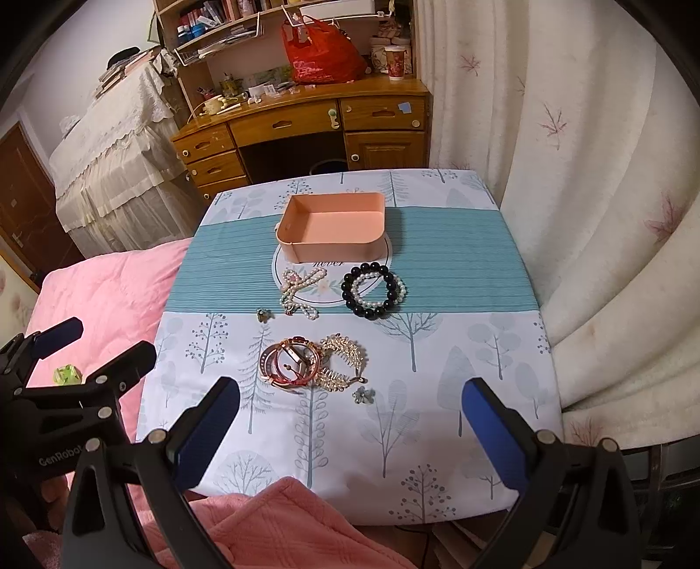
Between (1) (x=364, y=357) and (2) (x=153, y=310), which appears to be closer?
(1) (x=364, y=357)

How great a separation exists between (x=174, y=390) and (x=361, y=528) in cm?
34.3

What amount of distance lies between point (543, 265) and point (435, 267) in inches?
7.48

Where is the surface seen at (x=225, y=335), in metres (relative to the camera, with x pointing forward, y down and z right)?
(0.388, 0.053, -0.199)

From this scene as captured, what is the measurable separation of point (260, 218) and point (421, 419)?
0.479 m

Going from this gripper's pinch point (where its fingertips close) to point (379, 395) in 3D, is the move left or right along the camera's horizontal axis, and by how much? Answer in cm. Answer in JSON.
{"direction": "right", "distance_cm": 3.4}

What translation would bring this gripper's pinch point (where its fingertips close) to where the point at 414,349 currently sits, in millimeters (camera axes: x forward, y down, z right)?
(215, 26, 82)

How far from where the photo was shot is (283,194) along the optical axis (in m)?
0.556

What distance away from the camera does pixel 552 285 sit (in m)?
0.336

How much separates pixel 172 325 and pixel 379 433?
39.7 centimetres

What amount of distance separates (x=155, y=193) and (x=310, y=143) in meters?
0.913

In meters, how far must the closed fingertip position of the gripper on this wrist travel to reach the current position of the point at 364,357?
0.221

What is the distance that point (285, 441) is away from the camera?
0.299m

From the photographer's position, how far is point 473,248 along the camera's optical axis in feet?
1.368

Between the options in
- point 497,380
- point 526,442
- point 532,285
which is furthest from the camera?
point 532,285

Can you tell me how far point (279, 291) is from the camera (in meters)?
0.419

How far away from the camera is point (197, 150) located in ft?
3.222

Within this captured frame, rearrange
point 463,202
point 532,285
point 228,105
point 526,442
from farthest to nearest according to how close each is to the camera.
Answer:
point 228,105, point 463,202, point 532,285, point 526,442

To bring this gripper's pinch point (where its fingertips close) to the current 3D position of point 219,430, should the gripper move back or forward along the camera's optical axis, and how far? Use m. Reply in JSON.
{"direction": "back", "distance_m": 0.040}

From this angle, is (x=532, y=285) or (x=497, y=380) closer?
(x=497, y=380)

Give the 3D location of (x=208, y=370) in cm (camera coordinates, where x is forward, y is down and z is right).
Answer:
(36.0, 10.5, -21.9)

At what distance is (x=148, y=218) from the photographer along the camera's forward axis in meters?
1.200

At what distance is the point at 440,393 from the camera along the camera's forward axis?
0.309 metres

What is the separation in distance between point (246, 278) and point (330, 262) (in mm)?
150

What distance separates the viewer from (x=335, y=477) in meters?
0.270

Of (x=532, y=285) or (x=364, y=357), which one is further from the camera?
(x=532, y=285)

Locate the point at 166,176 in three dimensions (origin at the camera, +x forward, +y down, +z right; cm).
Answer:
(104.2, -65.3, -96.2)
